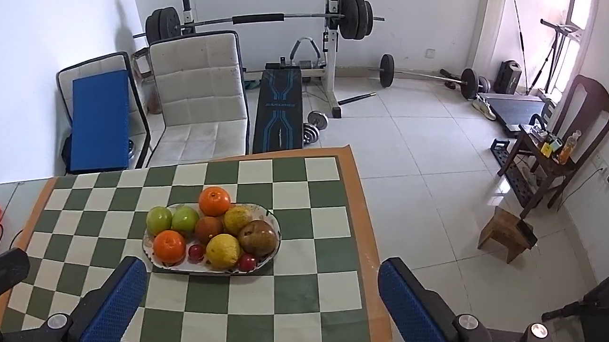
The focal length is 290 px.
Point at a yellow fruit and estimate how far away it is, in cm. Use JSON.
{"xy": [222, 252], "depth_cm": 47.5}
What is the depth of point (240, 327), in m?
0.444
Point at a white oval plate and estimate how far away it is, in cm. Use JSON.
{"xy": [186, 266], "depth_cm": 51.2}
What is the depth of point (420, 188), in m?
1.504
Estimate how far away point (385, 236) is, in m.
1.322
